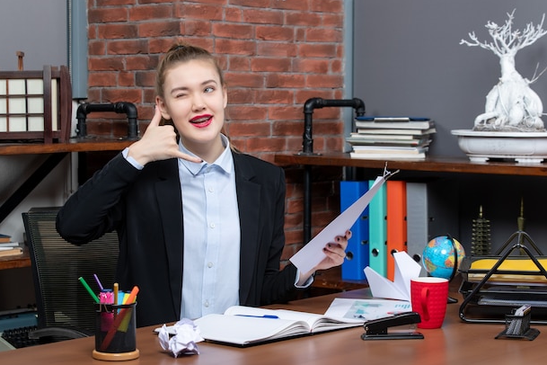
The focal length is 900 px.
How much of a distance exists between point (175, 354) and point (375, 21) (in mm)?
2412

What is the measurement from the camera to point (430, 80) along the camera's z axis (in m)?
3.70

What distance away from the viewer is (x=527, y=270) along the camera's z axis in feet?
7.22

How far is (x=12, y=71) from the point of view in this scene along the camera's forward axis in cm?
318

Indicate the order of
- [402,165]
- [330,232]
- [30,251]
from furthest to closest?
[402,165] > [30,251] > [330,232]

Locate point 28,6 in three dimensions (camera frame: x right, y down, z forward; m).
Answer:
(-0.96, -0.69, 3.54)

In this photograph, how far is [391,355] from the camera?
1.83 metres

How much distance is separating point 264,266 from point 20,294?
144cm

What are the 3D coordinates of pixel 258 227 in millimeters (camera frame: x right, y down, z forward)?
(-43, 127, 2527)

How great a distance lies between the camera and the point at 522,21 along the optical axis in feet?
11.1

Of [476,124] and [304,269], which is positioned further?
[476,124]

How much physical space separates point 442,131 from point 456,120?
0.08 m

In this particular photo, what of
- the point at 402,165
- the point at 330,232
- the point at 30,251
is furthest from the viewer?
the point at 402,165

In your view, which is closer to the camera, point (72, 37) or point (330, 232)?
point (330, 232)

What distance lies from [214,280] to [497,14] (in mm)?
1708

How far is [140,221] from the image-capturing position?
2461 millimetres

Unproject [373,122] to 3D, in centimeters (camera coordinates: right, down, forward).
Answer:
(39, -23, 353)

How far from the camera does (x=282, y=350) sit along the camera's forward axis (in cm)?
187

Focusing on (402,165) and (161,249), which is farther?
(402,165)

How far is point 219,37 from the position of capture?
3.47 metres

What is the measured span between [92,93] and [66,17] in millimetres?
321

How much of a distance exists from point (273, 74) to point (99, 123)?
0.74 meters

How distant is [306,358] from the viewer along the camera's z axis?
1.81m
